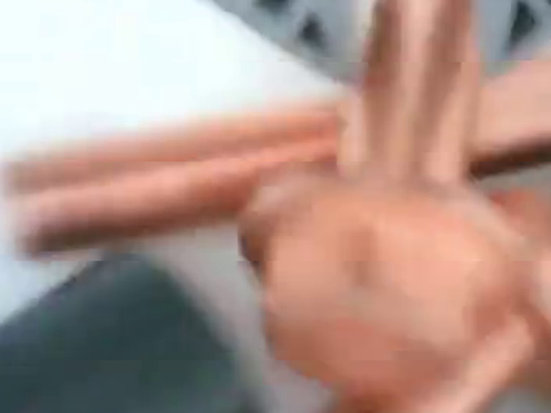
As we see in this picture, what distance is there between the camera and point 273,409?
0.154 metres

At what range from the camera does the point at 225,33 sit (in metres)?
0.140

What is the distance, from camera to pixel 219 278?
149 millimetres

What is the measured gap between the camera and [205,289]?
0.491 feet

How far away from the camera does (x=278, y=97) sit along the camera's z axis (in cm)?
14.1

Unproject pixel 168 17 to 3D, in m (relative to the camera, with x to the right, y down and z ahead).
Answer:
(-0.022, -0.038, 0.141)

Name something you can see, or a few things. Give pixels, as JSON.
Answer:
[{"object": "held bolt", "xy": [424, 11]}]

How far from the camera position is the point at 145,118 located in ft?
0.480

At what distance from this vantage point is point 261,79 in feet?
0.463

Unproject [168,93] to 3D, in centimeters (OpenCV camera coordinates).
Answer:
(-2.2, -2.3, 14.4)

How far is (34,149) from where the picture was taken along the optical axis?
152mm
